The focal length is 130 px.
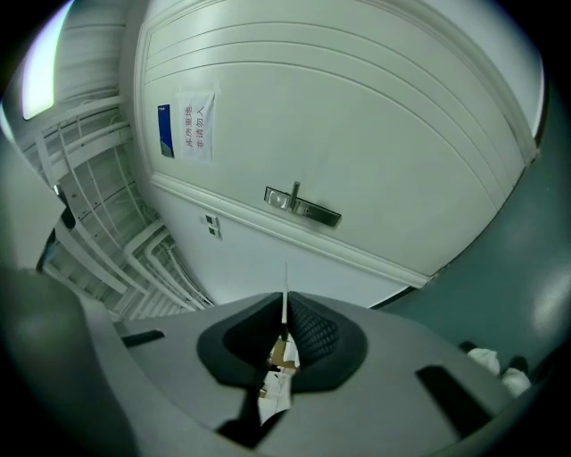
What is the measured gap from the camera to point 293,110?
34.3 cm

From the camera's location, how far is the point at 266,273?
103.8 centimetres

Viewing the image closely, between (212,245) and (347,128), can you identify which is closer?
(347,128)

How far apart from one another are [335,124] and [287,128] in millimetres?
153

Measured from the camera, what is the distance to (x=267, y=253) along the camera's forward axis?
847 millimetres

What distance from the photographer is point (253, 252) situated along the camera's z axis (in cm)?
88.8

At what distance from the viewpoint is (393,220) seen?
464 mm

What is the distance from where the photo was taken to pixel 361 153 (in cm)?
36.5

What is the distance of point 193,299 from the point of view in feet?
6.86

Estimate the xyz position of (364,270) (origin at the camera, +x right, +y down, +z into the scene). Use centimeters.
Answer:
(43.9, 24.0, 67.2)

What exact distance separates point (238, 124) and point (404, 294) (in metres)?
1.39

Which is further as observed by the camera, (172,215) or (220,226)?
(172,215)

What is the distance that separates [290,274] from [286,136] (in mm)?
835

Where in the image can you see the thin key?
(285, 309)

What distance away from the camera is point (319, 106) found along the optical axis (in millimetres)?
316

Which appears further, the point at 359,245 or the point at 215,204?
the point at 215,204

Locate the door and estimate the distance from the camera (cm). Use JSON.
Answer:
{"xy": [376, 134], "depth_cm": 31.4}

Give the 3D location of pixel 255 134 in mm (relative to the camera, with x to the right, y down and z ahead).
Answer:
(-108, -331, 421)

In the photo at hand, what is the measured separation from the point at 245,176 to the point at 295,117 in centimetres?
30.4
